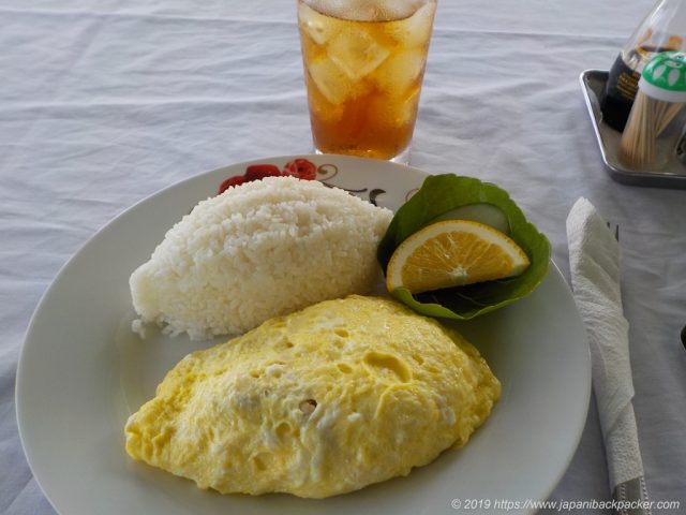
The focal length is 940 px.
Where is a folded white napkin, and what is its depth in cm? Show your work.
Pixel: (606, 343)
Edge pixels: (582, 197), (631, 498)
Apparent size = √((631 − 582)² + (498 − 197)²) = 305 px
True size ≈ 14.6 cm
Depth = focal length × true size / apparent size = 940 × 14.6 / 305 = 45.0 cm
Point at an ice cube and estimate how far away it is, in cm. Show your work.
Pixel: (356, 53)
Edge pixels: (328, 44), (385, 59)
Apparent size = √((385 − 328)² + (59 − 44)²) = 59 px
True size ≈ 3.1 cm
Depth = focal length × true size / apparent size = 940 × 3.1 / 59 = 49.4 cm
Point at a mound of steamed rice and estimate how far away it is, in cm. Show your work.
Pixel: (259, 256)
Edge pixels: (133, 297), (390, 216)
Apparent size = √((390 − 133)² + (297 − 216)²) = 269 px
True size ≈ 13.3 cm
Depth = focal length × true size / apparent size = 940 × 13.3 / 269 = 46.5 cm
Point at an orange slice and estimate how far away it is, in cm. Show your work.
Pixel: (453, 256)
Edge pixels: (388, 265), (521, 249)
Apparent size = √((521 − 388)² + (265 − 249)²) = 134 px
True size ≈ 6.6 cm
Depth = focal length × true size / apparent size = 940 × 6.6 / 134 = 46.3 cm
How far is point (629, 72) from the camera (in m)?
0.564
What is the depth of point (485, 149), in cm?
59.2
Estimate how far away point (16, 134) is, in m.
0.589
